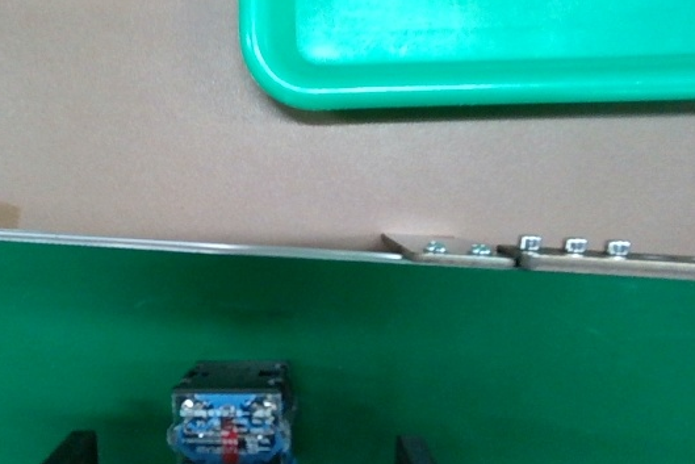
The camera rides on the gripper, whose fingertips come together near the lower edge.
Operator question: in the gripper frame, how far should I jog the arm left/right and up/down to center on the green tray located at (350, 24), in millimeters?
40 millimeters right, 155 millimeters up.

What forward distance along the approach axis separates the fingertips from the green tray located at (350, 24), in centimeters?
7.2 centimeters.

